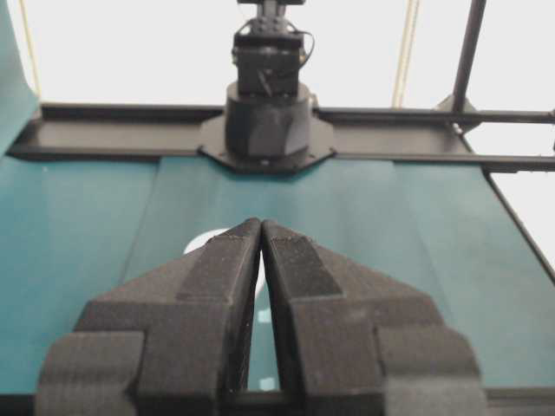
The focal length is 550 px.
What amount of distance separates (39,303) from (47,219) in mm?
147

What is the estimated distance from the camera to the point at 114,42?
0.96 m

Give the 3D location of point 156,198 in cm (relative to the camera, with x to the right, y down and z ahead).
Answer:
(-13.0, -0.7, 64.8)

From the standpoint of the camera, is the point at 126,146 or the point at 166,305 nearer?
the point at 166,305

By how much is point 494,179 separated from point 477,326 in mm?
299

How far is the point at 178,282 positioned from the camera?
0.340 feet

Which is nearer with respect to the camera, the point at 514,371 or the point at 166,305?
the point at 166,305

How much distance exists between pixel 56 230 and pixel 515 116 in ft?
2.29

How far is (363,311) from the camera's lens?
0.302 feet

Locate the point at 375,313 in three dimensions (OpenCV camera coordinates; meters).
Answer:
(0.018, 0.018, 0.091)

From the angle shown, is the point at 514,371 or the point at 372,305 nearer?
the point at 372,305

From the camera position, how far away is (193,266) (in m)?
0.11

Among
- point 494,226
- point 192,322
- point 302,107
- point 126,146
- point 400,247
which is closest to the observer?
point 192,322

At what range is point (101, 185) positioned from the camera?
2.257 feet

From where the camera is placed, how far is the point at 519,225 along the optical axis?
624 millimetres

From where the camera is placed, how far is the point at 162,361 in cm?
8.3

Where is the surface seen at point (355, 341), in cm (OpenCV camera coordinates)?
(1.4, 2.2, 8.7)

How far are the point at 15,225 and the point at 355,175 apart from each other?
0.41 m

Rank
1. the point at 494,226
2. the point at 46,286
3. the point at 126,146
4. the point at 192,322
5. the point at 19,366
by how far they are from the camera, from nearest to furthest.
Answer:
the point at 192,322 → the point at 19,366 → the point at 46,286 → the point at 494,226 → the point at 126,146

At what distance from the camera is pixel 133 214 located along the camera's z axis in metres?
0.63

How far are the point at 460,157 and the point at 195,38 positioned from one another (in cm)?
49.5

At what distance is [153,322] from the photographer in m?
0.09

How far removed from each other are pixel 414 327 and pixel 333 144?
2.269ft
